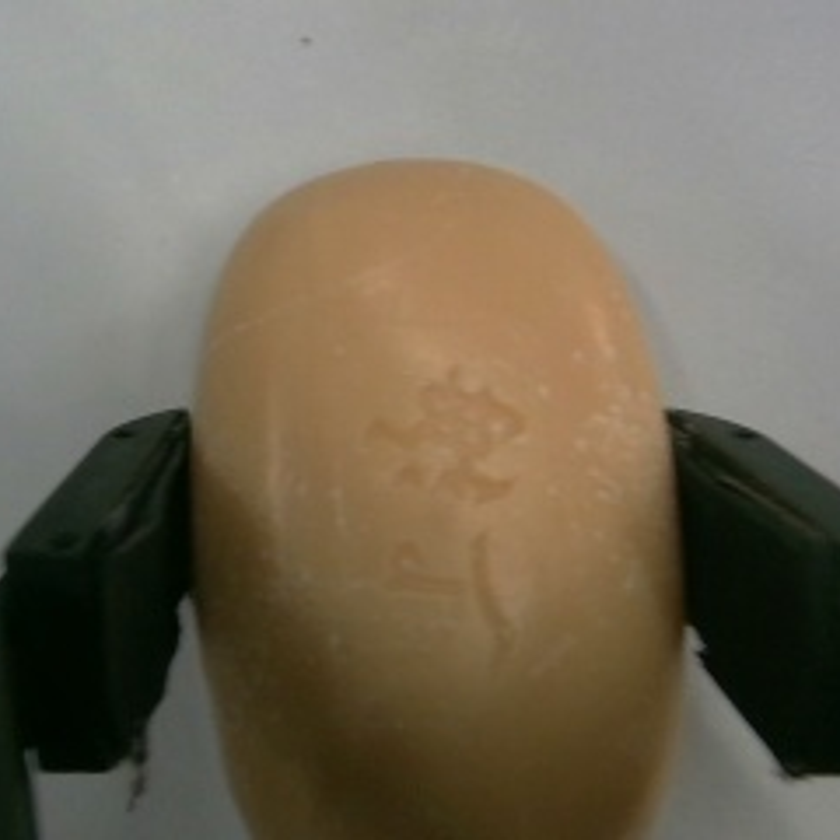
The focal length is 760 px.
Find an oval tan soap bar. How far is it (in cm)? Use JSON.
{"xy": [439, 561], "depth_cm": 6.9}
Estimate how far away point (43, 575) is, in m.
0.065
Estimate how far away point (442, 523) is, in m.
0.070
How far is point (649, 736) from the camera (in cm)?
7.5
